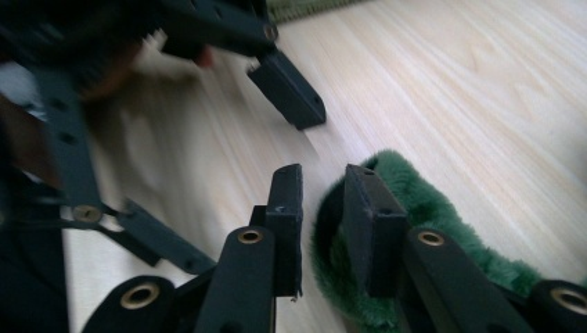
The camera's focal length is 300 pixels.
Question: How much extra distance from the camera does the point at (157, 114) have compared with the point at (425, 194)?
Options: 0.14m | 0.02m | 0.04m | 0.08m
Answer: 0.08m

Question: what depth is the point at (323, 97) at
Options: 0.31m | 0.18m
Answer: 0.18m

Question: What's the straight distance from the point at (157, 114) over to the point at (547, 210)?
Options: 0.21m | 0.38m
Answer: 0.21m

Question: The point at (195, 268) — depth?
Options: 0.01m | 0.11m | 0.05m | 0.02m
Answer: 0.11m

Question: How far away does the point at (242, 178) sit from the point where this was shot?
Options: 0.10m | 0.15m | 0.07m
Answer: 0.15m

